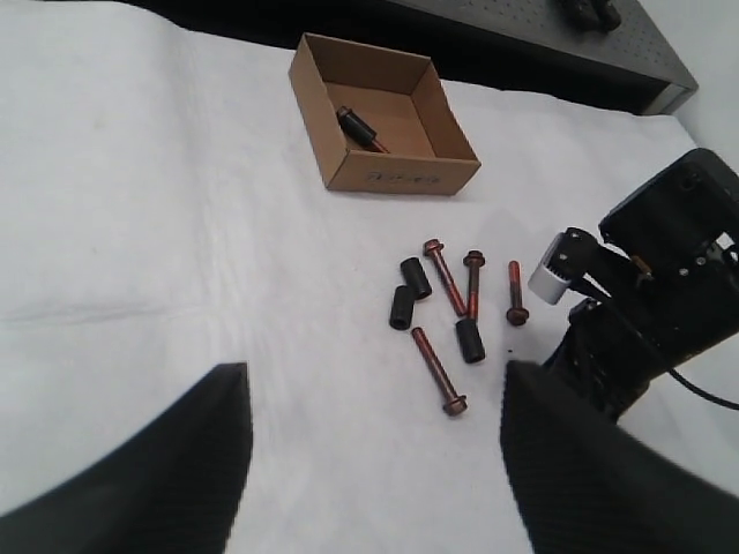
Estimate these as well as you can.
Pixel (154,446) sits 8.3 centimetres from the camera.
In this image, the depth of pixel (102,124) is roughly 44.4 centimetres.
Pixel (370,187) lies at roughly 53.1 centimetres from the camera.
